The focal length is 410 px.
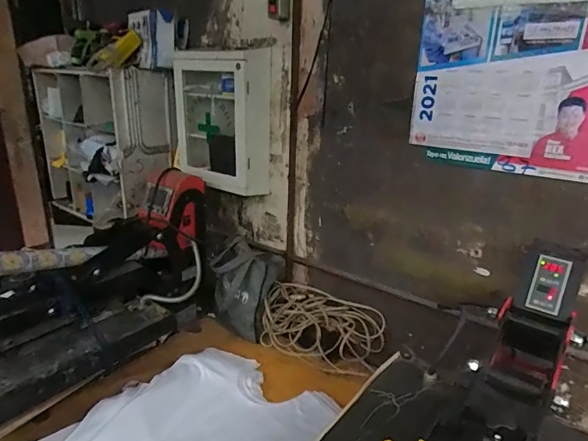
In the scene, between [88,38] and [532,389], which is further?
[88,38]

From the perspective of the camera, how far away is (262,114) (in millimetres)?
1191

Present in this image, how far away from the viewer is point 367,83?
1009 mm

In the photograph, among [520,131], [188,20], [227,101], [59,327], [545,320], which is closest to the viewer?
[545,320]

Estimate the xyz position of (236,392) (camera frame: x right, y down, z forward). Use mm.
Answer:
(-143, 427, 1007)

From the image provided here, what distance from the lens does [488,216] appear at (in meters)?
0.921

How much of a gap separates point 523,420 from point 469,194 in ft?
1.682

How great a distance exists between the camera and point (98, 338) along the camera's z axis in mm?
1045

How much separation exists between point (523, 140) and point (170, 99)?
1052 mm

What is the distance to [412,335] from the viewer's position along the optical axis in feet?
3.605

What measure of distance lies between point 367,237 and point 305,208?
0.209 meters

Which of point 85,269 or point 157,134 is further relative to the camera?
point 157,134

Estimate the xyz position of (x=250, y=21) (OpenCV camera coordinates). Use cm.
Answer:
(-12.8, -58.7, 120.0)

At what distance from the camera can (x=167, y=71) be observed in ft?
4.319

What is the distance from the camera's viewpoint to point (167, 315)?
108.8 cm

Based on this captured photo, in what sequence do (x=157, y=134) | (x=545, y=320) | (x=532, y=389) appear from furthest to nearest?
(x=157, y=134) > (x=545, y=320) > (x=532, y=389)

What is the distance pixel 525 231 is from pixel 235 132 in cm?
77.7

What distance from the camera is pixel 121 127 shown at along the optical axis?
1262 millimetres

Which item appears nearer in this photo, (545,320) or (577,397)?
(545,320)

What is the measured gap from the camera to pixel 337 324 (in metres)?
1.176

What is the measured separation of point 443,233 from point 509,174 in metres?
0.206

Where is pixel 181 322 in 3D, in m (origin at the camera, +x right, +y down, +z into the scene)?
(-0.371, 0.337, 1.339)

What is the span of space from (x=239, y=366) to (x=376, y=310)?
1.352 ft
